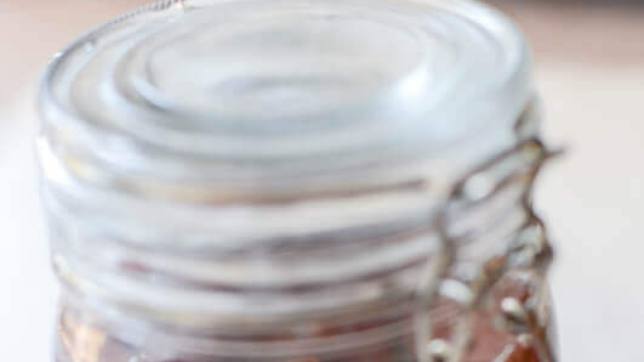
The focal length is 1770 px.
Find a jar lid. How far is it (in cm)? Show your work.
Position in the image: (272, 133)
Opposite edges: (46, 191), (526, 71)
Apparent span = sqrt((526 - 46)**2 + (191 - 71)**2) = 495 px
True span ~ 9.6 cm
Depth = focal length * true span / apparent span = 1770 * 9.6 / 495 = 34.3 cm
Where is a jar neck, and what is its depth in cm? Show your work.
Position in the image: (275, 266)
Opposite edges: (61, 281), (508, 244)
Apparent span = sqrt((508 - 61)**2 + (281 - 244)**2) = 449 px
True span ~ 8.7 cm
Depth = focal length * true span / apparent span = 1770 * 8.7 / 449 = 34.3 cm
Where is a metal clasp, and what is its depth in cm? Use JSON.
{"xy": [513, 316], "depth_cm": 36.5}
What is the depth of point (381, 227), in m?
0.33
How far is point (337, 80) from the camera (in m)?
0.36
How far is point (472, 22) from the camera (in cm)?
37.6
